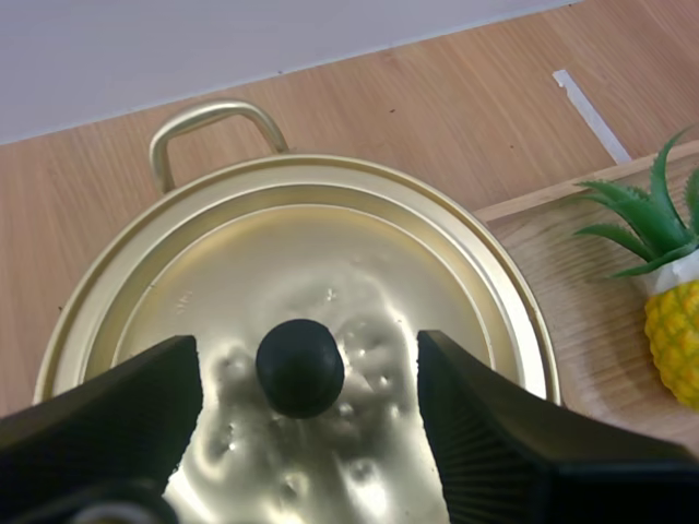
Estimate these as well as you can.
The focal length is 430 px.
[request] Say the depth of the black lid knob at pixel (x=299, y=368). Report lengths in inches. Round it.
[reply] Around 5 in.
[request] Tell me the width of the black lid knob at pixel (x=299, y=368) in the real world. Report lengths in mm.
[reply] I'd estimate 24 mm.
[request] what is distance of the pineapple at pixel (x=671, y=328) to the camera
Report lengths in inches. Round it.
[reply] Its depth is about 7 in.
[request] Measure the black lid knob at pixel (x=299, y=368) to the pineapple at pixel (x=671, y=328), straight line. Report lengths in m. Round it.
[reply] About 0.17 m.
